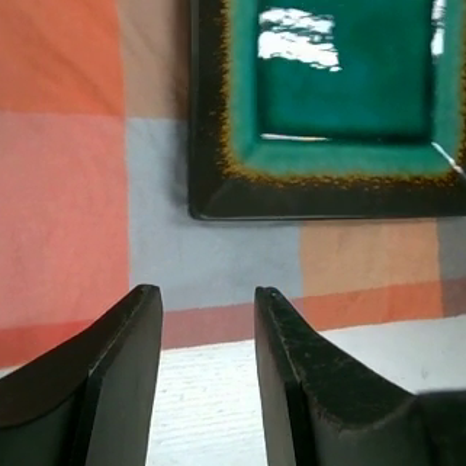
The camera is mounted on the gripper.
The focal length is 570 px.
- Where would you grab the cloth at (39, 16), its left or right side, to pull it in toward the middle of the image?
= right
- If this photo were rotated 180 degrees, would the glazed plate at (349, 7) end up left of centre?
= yes
